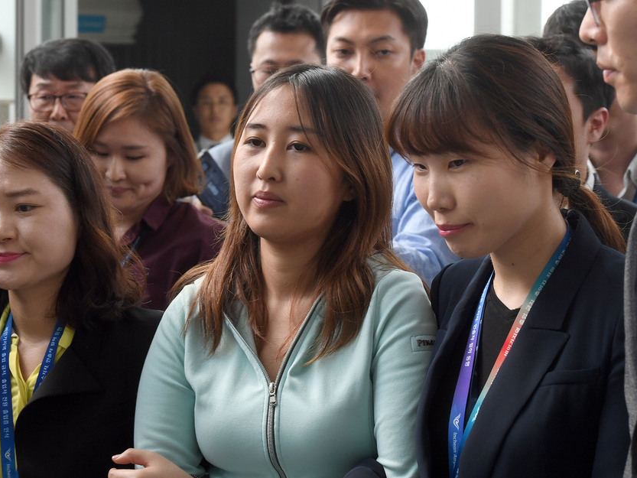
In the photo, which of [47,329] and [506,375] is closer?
[506,375]

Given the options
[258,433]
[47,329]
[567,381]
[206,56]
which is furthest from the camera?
[206,56]

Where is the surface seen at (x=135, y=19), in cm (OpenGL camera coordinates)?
(-109, 130, -450)

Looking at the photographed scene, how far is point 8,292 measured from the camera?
195cm

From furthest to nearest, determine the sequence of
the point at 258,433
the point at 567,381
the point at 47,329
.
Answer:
the point at 47,329 → the point at 258,433 → the point at 567,381

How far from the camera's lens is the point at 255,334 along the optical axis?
1.72 meters

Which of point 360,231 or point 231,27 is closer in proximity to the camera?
point 360,231

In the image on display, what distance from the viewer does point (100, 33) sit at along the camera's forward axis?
453 cm

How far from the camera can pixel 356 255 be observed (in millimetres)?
1749

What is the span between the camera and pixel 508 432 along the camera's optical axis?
52.2 inches

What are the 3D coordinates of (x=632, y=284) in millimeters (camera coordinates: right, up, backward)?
(509, -73, -1250)

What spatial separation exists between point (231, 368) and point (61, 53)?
2116 millimetres

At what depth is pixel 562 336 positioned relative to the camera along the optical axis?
4.44 feet

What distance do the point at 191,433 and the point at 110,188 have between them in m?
1.07

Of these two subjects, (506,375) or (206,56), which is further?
(206,56)

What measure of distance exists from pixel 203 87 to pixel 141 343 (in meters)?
2.94

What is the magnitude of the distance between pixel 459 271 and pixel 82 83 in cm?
216

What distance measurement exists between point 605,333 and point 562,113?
0.43 metres

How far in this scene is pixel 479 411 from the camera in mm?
1379

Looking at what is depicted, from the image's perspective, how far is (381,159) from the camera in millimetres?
1801

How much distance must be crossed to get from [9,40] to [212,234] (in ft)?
8.60

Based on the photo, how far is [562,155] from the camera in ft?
4.82

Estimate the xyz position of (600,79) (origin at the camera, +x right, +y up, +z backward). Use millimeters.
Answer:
(847, 478, -2309)
